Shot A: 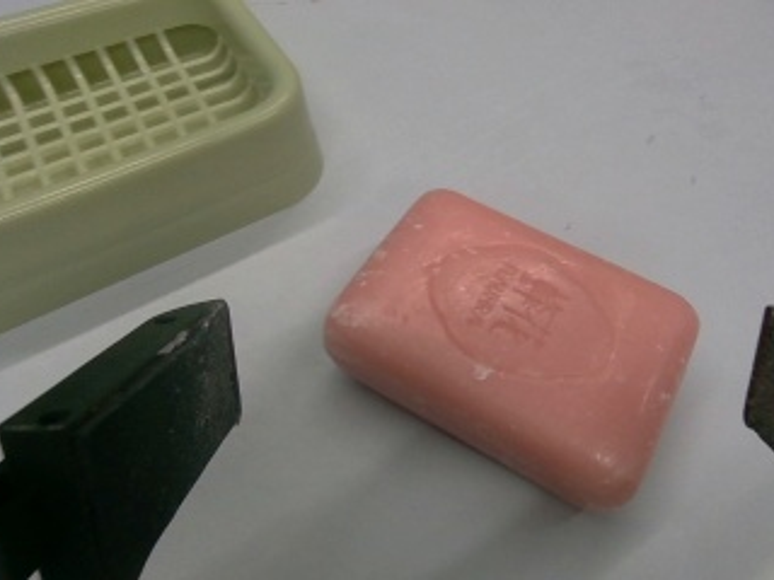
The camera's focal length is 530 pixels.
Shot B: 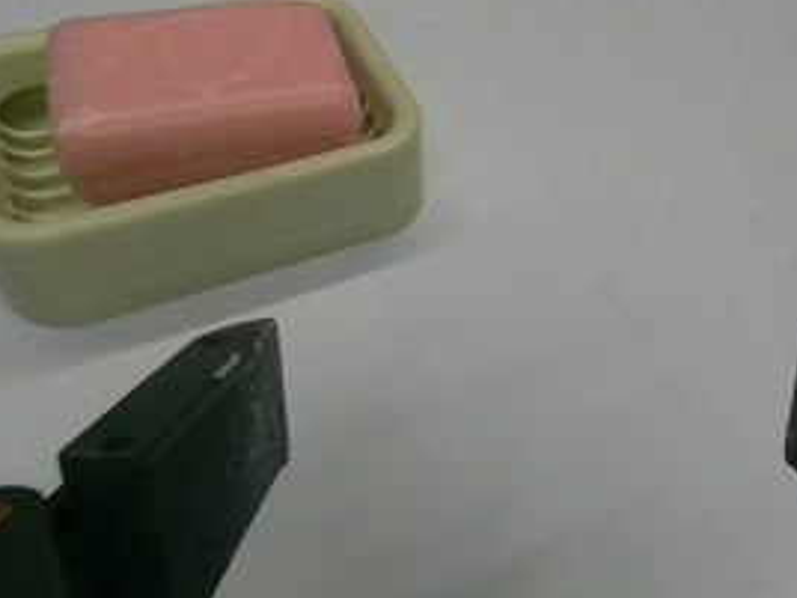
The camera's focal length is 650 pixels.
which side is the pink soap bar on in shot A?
right

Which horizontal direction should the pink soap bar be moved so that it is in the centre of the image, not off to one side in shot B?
right

